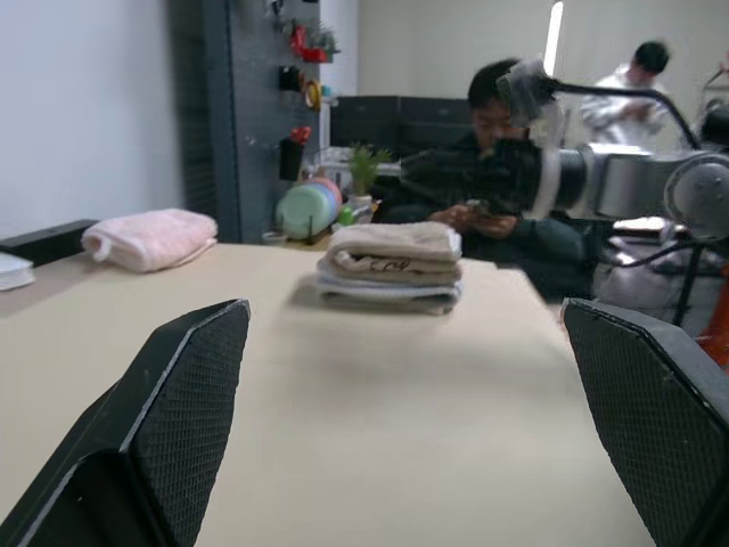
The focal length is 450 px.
distance camera the point at (510,81)
Reply in plain English. -> The point at (510,81) is at a depth of 29.9 centimetres.
distance camera the point at (660,352)
Reply in plain English. -> The point at (660,352) is at a depth of 6.9 centimetres.
distance camera the point at (183,429)
Reply in plain English. -> The point at (183,429) is at a depth of 6.9 centimetres.
distance camera the point at (170,400)
Reply in plain English. -> The point at (170,400) is at a depth of 6.6 centimetres.
